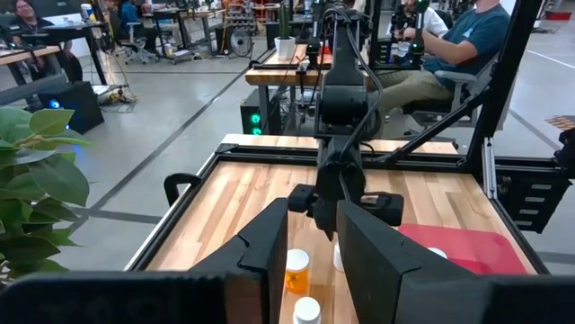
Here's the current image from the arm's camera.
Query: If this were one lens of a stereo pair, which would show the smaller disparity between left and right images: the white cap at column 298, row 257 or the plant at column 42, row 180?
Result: the white cap
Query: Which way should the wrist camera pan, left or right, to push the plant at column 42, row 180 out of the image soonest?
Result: right
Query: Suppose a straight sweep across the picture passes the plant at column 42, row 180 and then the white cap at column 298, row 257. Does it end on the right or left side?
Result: right
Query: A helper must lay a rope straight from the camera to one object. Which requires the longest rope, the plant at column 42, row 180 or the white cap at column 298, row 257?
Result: the white cap
